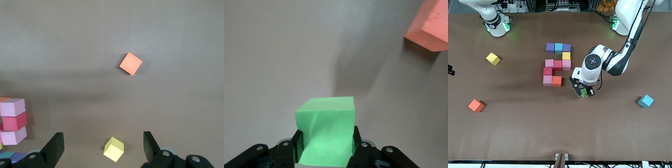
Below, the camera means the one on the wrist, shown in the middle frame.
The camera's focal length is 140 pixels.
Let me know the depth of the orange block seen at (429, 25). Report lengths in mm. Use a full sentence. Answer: In camera coordinates, the orange block seen at (429, 25) has a depth of 182 mm.
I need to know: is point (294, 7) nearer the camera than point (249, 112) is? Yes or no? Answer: yes
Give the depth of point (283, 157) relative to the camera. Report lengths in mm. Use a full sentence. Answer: Measured from the camera, point (283, 157) is 91 mm away.
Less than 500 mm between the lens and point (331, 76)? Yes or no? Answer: yes
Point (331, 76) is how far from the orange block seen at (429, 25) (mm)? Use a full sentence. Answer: The 3D distance between the orange block seen at (429, 25) and point (331, 76) comes to 170 mm.
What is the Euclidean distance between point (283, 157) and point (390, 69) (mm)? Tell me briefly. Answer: Straight-line distance, point (283, 157) to point (390, 69): 223 mm.
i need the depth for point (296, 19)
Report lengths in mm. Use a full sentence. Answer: Point (296, 19) lies at roughly 249 mm from the camera.
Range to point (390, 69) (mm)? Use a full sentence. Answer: Relative to the camera, point (390, 69) sits at a depth of 251 mm.
